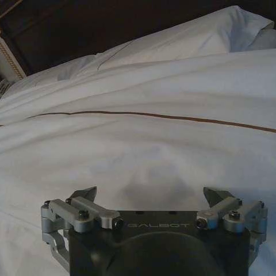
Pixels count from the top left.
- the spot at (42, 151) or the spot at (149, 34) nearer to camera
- The spot at (42, 151)
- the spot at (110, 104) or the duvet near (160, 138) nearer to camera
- The duvet near (160, 138)
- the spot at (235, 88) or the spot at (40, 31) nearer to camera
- The spot at (235, 88)
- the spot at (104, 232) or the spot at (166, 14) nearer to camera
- The spot at (104, 232)
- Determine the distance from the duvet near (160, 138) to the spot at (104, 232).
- About 6.6 in
